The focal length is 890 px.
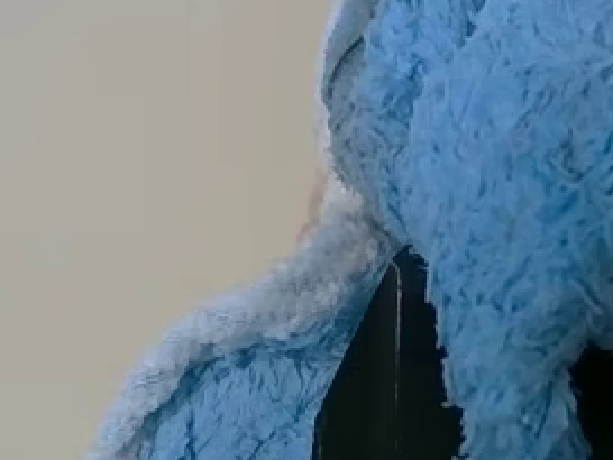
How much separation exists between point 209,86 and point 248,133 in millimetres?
13

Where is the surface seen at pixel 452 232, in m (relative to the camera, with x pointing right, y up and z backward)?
(0.014, 0.000, -0.086)

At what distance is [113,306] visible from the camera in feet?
0.578

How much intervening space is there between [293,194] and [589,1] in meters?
0.094

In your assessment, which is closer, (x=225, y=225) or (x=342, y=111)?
(x=342, y=111)

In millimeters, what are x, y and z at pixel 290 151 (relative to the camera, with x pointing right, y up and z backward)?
(-3, 15, -174)

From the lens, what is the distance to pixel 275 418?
108 mm

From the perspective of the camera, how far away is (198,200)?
0.580 ft

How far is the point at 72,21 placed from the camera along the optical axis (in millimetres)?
192

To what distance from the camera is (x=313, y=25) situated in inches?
6.97

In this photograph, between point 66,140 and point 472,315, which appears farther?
point 66,140

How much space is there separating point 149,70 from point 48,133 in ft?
0.079

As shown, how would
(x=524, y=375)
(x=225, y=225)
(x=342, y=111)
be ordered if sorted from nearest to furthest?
(x=524, y=375) → (x=342, y=111) → (x=225, y=225)

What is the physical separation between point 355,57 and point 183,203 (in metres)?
0.079

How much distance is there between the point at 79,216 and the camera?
18.2 centimetres

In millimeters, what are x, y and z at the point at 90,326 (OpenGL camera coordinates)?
(-41, -18, -176)

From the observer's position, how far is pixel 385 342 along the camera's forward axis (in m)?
0.092

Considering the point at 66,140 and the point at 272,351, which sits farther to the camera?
the point at 66,140

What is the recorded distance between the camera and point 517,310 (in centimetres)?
7.9

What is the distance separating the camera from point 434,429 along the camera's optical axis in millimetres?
82

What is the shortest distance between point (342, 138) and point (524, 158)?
0.095 feet

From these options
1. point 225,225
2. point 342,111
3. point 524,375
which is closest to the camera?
point 524,375
